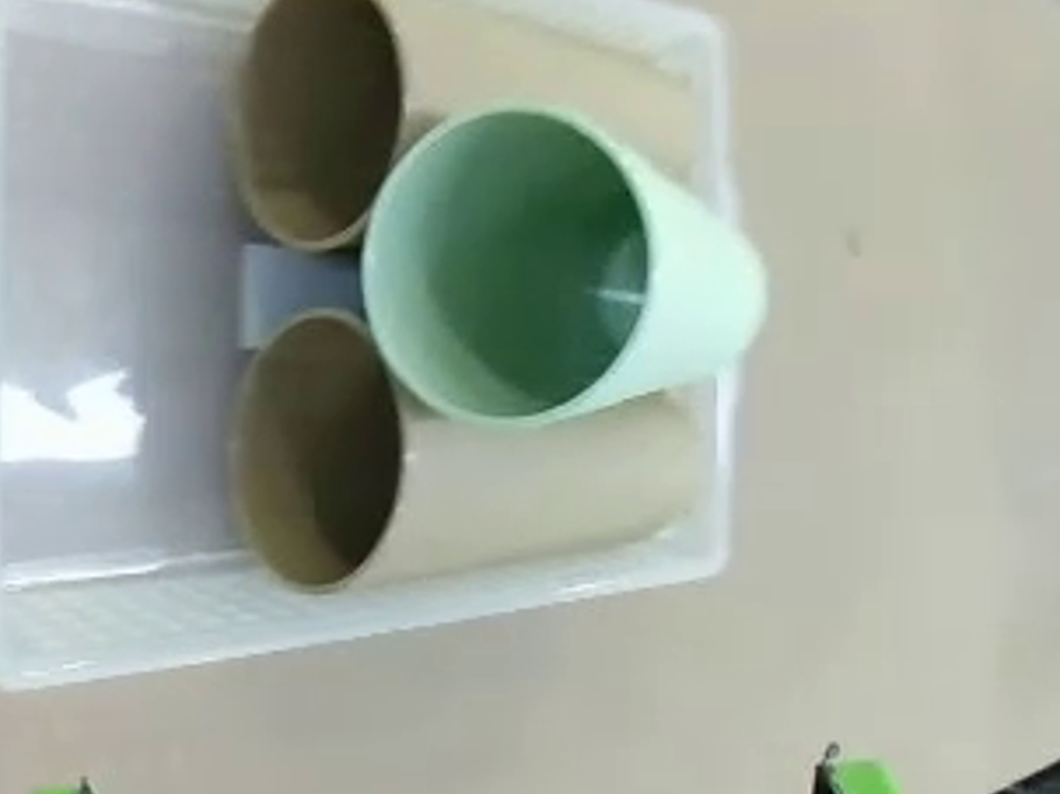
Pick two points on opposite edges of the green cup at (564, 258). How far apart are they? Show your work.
Physical span ~ 8.3 cm
Edge pixels: (564, 110), (564, 421)
Apparent span = 421 - 110 = 311 px
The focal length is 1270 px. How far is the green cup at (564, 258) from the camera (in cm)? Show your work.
Distance from the camera = focal length * physical span / apparent span = 1270 * 8.3 / 311 = 33.9 cm
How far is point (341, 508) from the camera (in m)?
0.427
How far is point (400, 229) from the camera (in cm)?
35.1
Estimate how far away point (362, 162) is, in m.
0.422
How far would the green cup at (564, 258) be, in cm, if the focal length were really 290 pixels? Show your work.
Distance from the camera = focal length * physical span / apparent span = 290 * 8.3 / 311 = 7.7 cm
